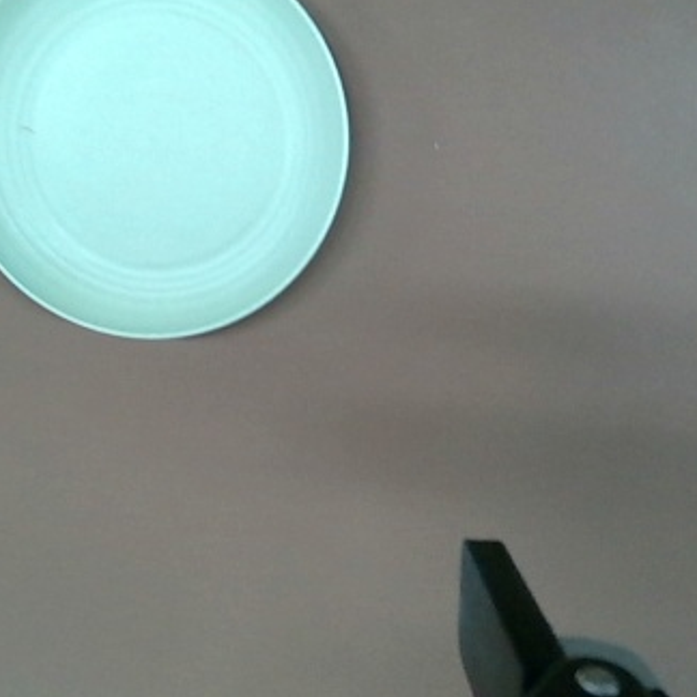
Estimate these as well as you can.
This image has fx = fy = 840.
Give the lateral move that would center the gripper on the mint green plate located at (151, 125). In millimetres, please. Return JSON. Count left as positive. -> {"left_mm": 60}
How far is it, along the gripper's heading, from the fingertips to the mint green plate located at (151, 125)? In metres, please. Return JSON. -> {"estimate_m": 0.336}
